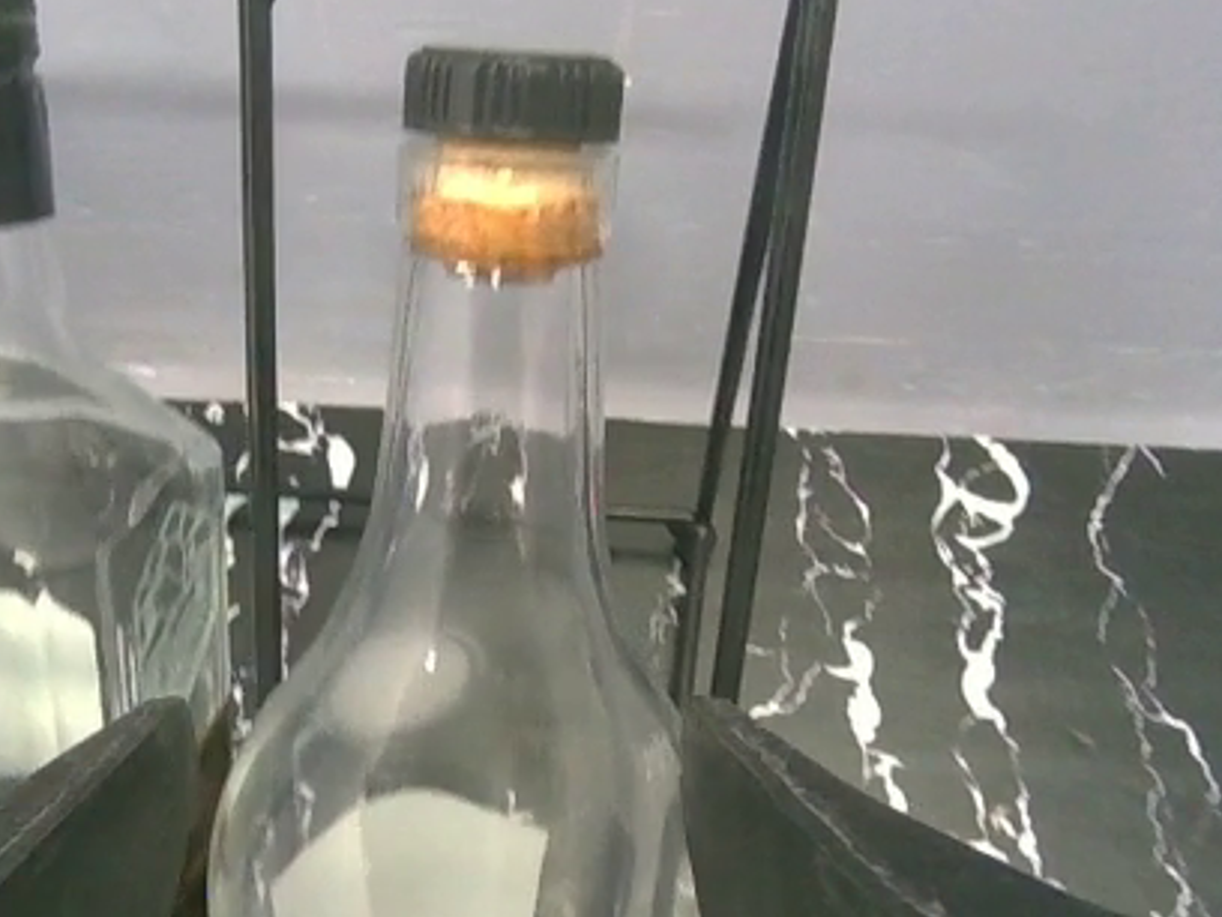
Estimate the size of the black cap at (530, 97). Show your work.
Physical size ≈ 2.7 cm
Edge pixels: (404, 90), (620, 102)
Size in pixels = √((620 − 404)² + (102 − 90)²) = 216 px
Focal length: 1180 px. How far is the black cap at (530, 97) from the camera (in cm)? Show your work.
Distance = focal length × physical size / size in pixels = 1180 × 2.7 / 216 = 14.8 cm
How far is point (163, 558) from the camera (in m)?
0.200
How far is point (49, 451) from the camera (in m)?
0.185
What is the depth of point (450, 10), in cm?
25.0
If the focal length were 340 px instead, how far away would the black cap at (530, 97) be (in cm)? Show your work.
Distance = focal length × physical size / size in pixels = 340 × 2.7 / 216 = 4.3 cm
